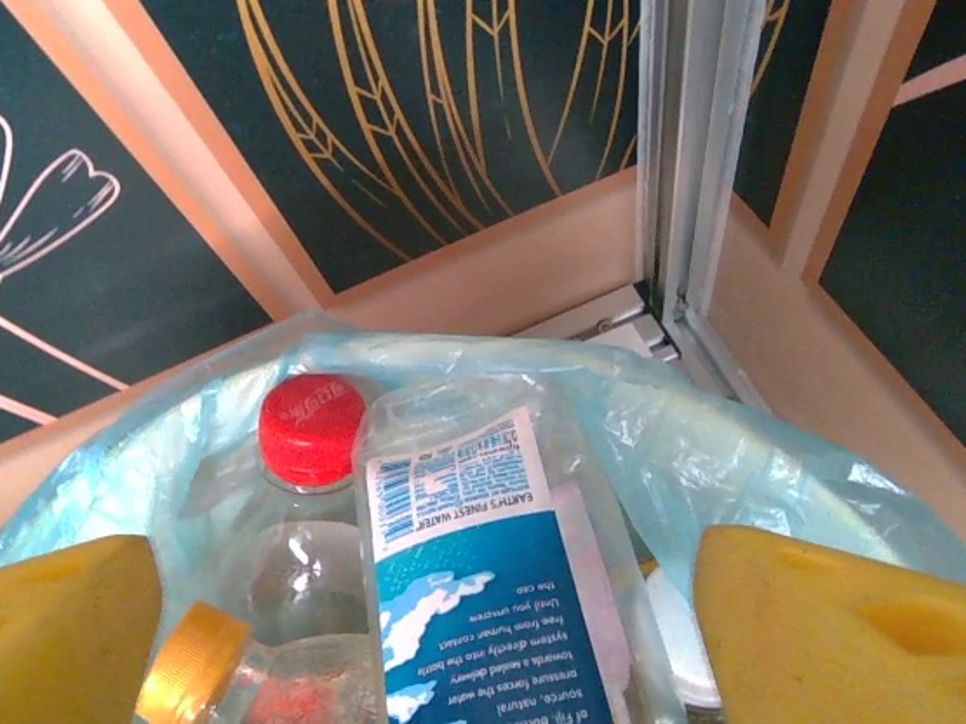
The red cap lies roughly 95 millimeters from the fingertips.
